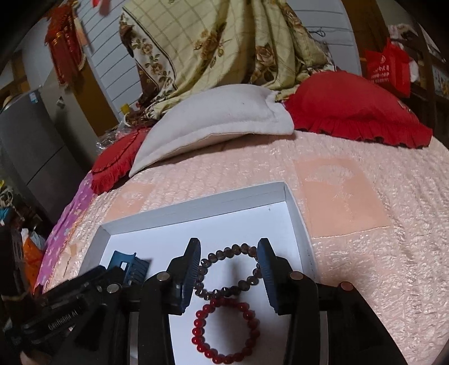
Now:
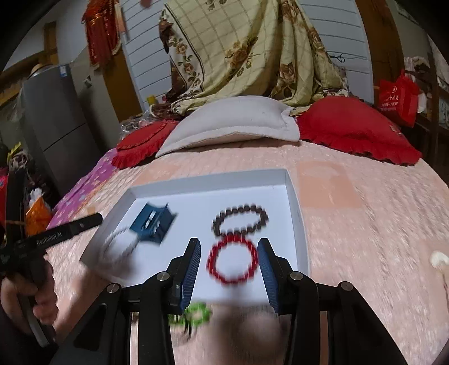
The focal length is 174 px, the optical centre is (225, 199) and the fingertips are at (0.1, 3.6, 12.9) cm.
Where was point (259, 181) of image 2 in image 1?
[249, 202]
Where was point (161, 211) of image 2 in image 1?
[131, 261]
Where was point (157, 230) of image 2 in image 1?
[133, 281]
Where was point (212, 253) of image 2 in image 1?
[197, 320]
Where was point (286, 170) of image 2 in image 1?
[284, 183]
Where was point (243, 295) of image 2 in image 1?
out of view
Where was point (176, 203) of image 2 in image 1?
[150, 244]
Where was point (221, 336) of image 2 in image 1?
out of view
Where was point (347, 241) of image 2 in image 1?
[376, 280]
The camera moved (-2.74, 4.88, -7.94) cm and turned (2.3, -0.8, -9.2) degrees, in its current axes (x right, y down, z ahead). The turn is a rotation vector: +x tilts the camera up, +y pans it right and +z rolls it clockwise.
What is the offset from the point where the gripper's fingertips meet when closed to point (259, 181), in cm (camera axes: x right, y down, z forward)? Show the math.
Match in image 1: (249, 202)
Lens distortion: small
With the camera's turn undone = (249, 202) rotated by (-2.3, 0.8, 9.2) degrees = (250, 213)
Shift in y = 213 - 181 = 32 px
Pixels from centre = 213 - 199 = 14 px
Depth = (focal length × move down - pixels from centre × move ahead) / shift = (174 × 4.88 - 14 × (-7.94)) / 32 = (849.12 - (-111.16)) / 32 = 960.28 / 32 = 30.0 cm
Right of the camera = (x - centre x) × depth / focal length = (259 - 225) × 30.0 / 174 = 5.9 cm
Down from the camera = (y - centre y) × depth / focal length = (181 - 199) × 30.0 / 174 = -3.1 cm
From the fingertips = (right, down, depth) - fingertips = (5.9, -3.1, 30.0) - (0.1, 3.6, 12.9) = (5.8, -6.7, 17.1) cm
Is that point where the fingertips would close? no
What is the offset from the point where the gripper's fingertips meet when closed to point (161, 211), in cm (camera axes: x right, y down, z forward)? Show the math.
Match in image 1: (131, 261)
Lens distortion: too large to triangulate
Estimated depth ≈ 26.3 cm
Right of the camera ≈ -10.3 cm
Down from the camera ≈ 2.0 cm
From the fingertips = (right, down, depth) - fingertips = (-10.3, 2.0, 26.3) - (0.1, 3.6, 12.9) = (-10.4, -1.6, 13.4) cm
Is that point where the fingertips would close? no
